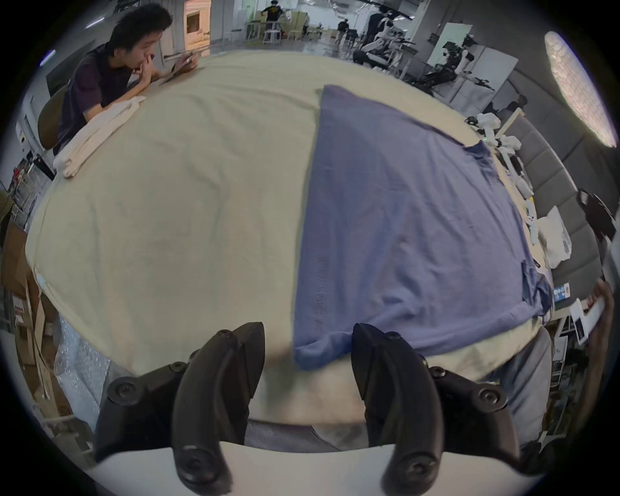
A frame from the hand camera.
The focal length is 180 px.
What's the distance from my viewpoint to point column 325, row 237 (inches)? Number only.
6.8
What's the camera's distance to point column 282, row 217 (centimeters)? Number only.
16.2
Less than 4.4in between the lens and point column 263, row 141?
No
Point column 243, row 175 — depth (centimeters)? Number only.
16.8
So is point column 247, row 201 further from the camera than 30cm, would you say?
No
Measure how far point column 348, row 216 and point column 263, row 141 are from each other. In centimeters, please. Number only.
13.6
